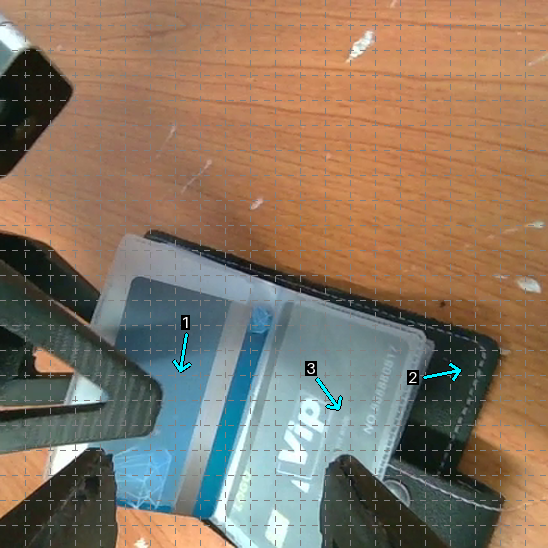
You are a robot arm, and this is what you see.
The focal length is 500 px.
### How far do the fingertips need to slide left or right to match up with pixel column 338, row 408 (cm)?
3.6 centimetres right

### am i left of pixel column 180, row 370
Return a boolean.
false

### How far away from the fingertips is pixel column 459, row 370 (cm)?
9.2 centimetres

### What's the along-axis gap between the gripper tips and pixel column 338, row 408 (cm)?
5.4 centimetres

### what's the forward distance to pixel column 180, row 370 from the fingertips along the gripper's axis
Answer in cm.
7.4 centimetres

